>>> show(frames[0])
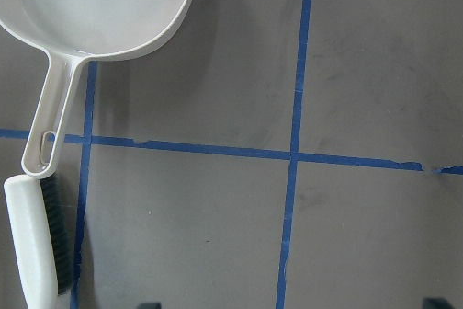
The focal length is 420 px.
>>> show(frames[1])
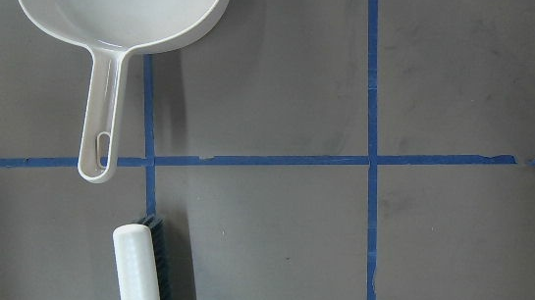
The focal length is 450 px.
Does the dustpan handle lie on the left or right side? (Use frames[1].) Left.
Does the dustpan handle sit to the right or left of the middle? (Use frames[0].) Left.
